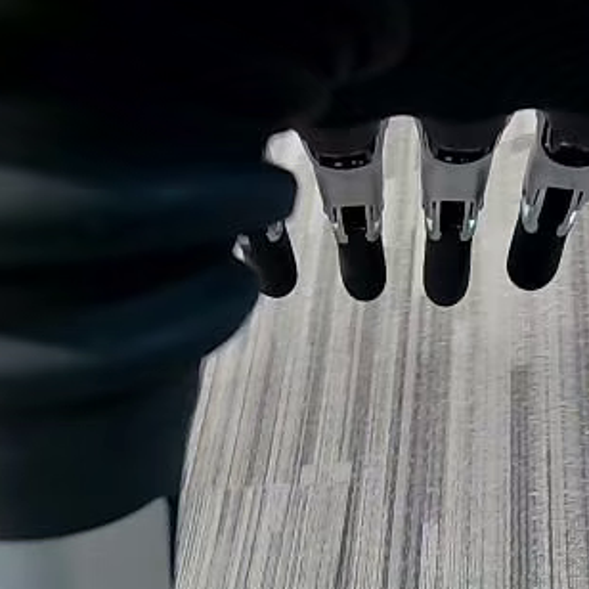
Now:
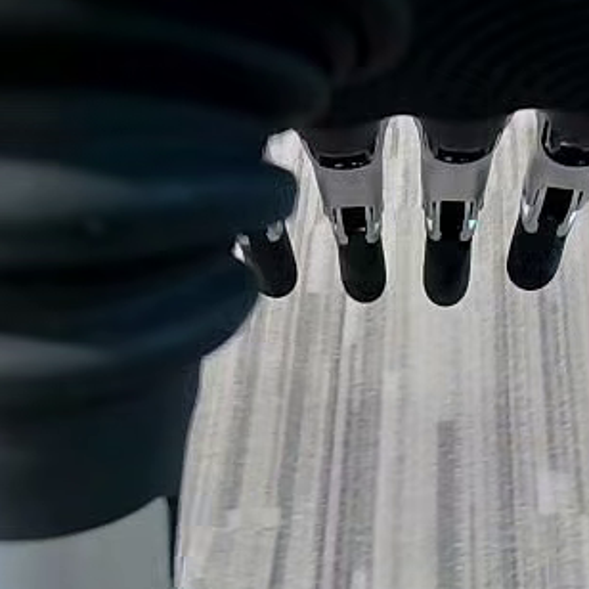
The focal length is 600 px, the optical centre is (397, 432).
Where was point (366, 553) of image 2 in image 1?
[436, 505]
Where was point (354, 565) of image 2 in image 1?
[425, 516]
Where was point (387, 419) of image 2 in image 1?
[456, 369]
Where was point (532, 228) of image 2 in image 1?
on the gripper
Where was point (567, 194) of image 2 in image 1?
on the gripper
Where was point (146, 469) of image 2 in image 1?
on the gripper
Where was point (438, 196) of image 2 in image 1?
on the gripper
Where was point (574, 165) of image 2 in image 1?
on the gripper
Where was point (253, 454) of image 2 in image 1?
[324, 411]
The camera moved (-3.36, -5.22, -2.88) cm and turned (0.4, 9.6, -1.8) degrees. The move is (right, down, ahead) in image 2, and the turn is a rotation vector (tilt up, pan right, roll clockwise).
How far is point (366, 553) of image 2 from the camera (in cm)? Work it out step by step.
Match in image 1: (436, 505)
Lens distortion: small
Corrected for the turn = (436, 505) rotated by (-0.4, -9.6, 1.8) degrees = (333, 509)
Shift in y = 509 - 553 = -44 px
Pixels from centre = 509 - 432 = 77 px
Depth = (focal length * move down - pixels from centre * move ahead) / shift = (600 * (-5.22) - 77 * (-2.88)) / (-44) = (-3132 - (-221.76)) / (-44) = -2910.24 / (-44) = 66.1 cm
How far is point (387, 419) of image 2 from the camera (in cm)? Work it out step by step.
Match in image 1: (456, 369)
Lens distortion: small
Corrected for the turn = (456, 369) rotated by (-0.4, -9.6, 1.8) degrees = (357, 374)
Shift in y = 374 - 419 = -45 px
Pixels from centre = 374 - 432 = -58 px
Depth = (focal length * move down - pixels from centre * move ahead) / shift = (600 * (-5.22) - (-58) * (-2.88)) / (-45) = (-3132 - 167.04) / (-45) = -3299.04 / (-45) = 73.3 cm
